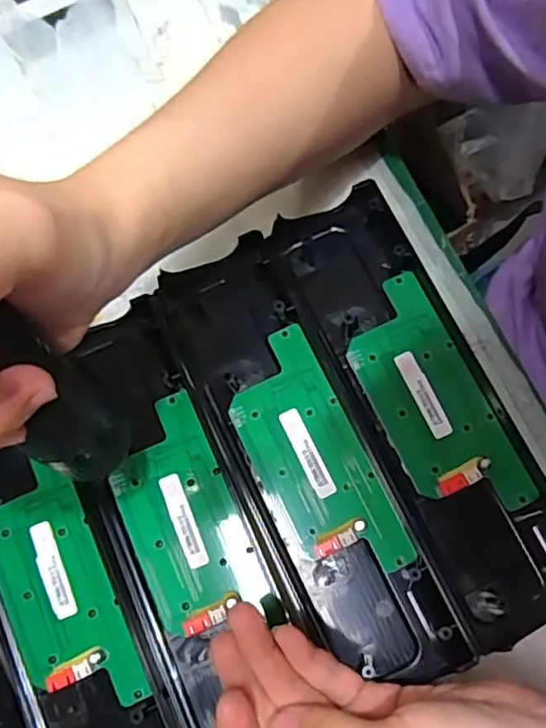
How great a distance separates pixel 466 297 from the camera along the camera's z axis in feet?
1.103

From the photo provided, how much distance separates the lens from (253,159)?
10.62 inches

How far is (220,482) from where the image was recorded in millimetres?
309

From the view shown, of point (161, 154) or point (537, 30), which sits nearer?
point (161, 154)

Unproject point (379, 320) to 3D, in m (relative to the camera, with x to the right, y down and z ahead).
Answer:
(0.060, -0.022, 0.331)

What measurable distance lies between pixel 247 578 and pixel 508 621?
129 millimetres

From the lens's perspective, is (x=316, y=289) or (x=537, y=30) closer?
(x=537, y=30)

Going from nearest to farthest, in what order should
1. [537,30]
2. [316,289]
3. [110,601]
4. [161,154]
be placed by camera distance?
1. [161,154]
2. [537,30]
3. [110,601]
4. [316,289]

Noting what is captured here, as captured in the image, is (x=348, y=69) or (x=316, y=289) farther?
(x=316, y=289)

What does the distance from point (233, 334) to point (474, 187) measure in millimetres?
951

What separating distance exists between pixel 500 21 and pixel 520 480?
0.209 meters

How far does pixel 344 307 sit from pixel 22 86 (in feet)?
0.803

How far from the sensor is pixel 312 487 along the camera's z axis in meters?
0.299

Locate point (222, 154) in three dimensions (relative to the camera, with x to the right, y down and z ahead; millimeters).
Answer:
(-18, -81, 258)

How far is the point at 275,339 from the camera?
1.069 ft

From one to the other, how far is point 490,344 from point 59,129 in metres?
0.294

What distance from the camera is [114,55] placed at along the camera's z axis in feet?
1.366

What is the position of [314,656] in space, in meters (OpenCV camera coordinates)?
(0.017, 0.123, 0.235)

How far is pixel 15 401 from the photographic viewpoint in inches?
7.21

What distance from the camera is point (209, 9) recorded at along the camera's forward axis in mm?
412

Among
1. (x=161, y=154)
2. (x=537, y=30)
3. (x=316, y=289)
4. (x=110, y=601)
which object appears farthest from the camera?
(x=316, y=289)

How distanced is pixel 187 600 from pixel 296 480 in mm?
79

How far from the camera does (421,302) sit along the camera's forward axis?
1.062 ft
